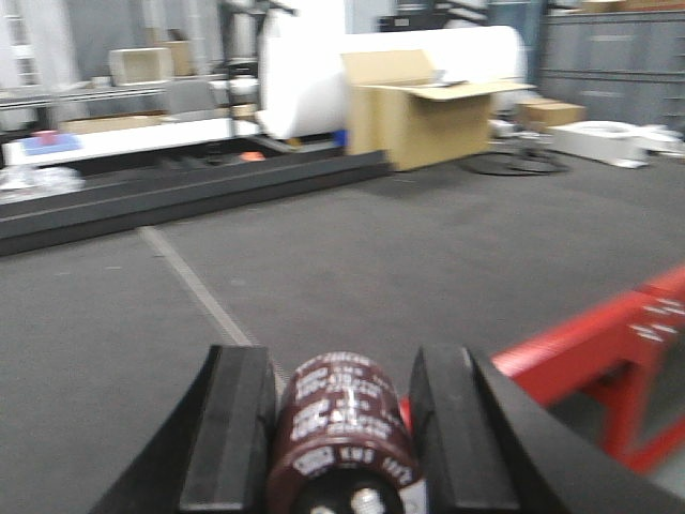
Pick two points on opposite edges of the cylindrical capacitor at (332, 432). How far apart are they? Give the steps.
Real size ≈ 2.6 cm
Endpoints: (276, 432), (407, 432)
Apparent size = 407 − 276 = 131 px
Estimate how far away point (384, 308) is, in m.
0.865
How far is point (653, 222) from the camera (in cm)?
117.6
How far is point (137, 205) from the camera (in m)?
1.437
